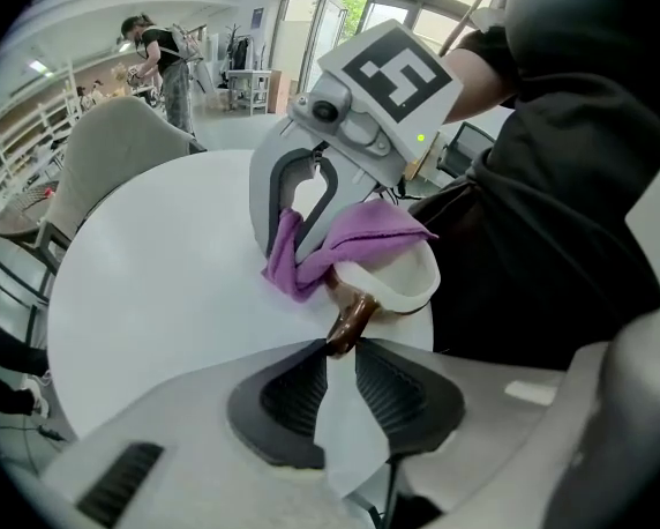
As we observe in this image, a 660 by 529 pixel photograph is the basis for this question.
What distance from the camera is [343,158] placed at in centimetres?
11.9

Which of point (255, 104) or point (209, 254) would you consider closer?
point (209, 254)

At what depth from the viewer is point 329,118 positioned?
3.58 inches

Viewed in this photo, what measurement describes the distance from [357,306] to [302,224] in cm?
7.7

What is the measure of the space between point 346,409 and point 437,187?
2971 millimetres

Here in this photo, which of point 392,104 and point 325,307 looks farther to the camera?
point 325,307

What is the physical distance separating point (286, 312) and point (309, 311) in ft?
0.074

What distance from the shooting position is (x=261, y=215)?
0.129 m

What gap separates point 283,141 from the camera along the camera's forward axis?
0.366 feet

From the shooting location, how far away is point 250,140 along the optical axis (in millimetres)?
1890

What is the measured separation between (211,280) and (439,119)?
22.9cm

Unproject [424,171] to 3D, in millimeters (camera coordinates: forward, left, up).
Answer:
(2249, -1435, 1418)

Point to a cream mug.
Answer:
[411,282]

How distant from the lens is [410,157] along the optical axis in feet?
0.310

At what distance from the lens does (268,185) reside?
12.2 centimetres

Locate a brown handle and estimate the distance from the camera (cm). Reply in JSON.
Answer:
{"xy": [349, 319], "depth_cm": 11.3}

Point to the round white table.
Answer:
[157, 287]

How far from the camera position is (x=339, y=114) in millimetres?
88

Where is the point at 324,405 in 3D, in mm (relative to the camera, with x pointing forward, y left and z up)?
(126, 5, -120)

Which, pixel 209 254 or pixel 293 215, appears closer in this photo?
pixel 293 215
